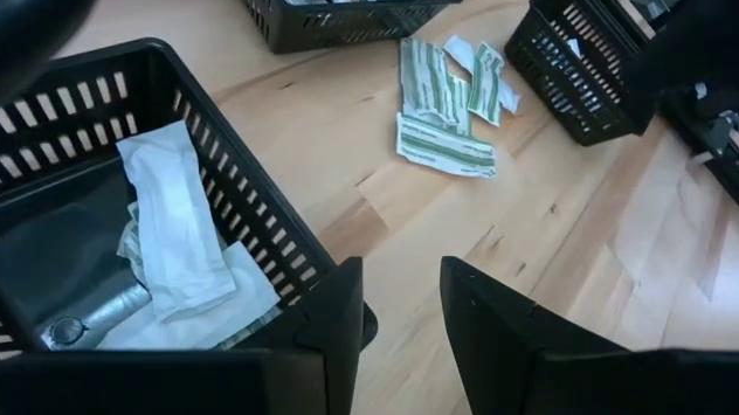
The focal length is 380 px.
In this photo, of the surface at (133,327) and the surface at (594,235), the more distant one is the surface at (594,235).
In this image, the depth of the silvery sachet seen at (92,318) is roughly 16 cm.
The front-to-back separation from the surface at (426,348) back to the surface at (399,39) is 10 cm.
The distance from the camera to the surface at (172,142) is 17 cm.
